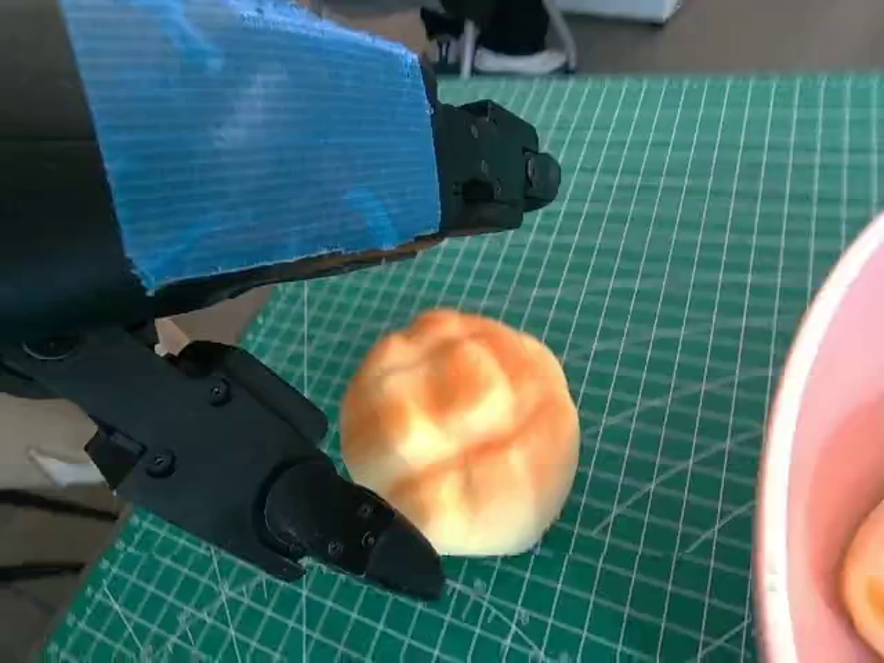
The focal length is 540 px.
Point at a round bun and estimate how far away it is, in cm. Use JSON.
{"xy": [463, 431], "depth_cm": 14.5}
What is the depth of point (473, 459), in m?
0.14
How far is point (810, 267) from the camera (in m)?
0.19
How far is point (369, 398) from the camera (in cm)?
15.3
